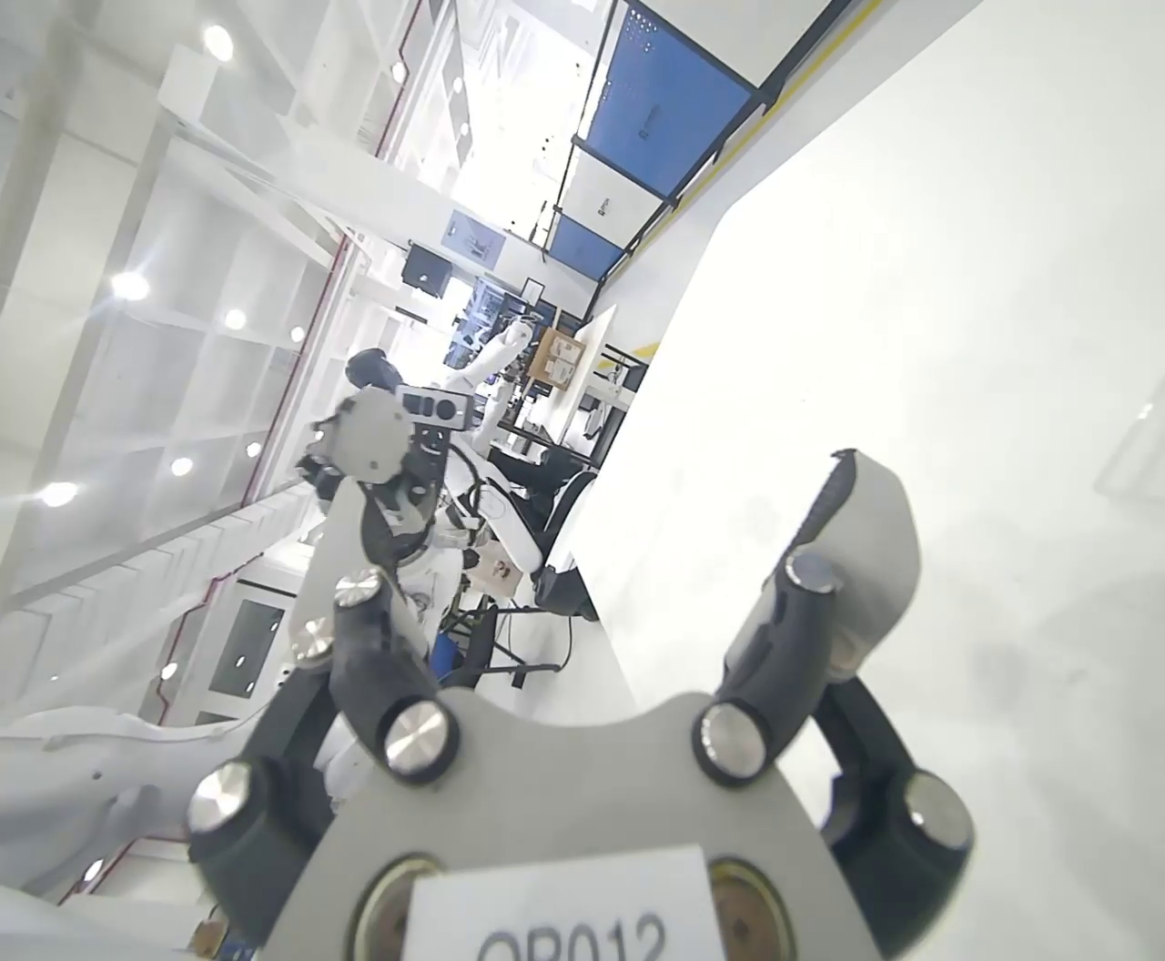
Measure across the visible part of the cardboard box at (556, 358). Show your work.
Physical size: about 23.3 cm
Edge pixels: (546, 383), (566, 335)
Size in pixels = sqrt((566 - 546)^2 + (383 - 335)^2) = 52 px
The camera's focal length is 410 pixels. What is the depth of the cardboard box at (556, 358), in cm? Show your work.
Depth = focal length * physical size / size in pixels = 410 * 23.3 / 52 = 183.7 cm
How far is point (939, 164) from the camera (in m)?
0.270
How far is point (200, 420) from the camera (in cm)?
403.7
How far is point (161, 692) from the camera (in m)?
4.483
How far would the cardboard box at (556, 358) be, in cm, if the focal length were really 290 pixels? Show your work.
Depth = focal length * physical size / size in pixels = 290 * 23.3 / 52 = 129.9 cm
